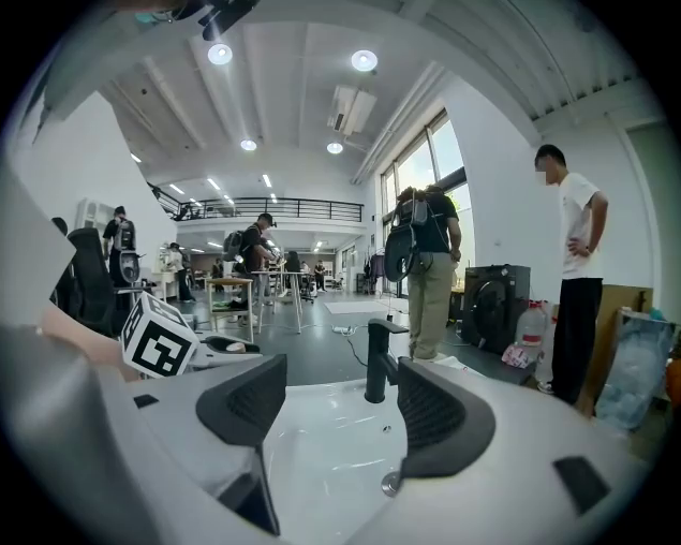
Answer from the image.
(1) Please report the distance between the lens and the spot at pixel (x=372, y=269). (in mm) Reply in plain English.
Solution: Along the camera's viewing axis, the spot at pixel (x=372, y=269) is 5163mm out.
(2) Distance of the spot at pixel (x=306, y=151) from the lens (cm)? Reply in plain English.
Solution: Looking through the camera, the spot at pixel (x=306, y=151) is about 578.6cm away.
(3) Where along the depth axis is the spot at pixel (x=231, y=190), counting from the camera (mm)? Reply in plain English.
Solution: The z-distance from the camera to the spot at pixel (x=231, y=190) is 5759mm.
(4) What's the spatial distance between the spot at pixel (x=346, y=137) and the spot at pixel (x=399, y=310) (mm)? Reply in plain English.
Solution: Straight-line distance, the spot at pixel (x=346, y=137) to the spot at pixel (x=399, y=310): 5529mm.
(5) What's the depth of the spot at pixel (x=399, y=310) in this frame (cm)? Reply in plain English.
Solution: Looking through the camera, the spot at pixel (x=399, y=310) is about 309.8cm away.
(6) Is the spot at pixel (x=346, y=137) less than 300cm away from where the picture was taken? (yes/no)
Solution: No
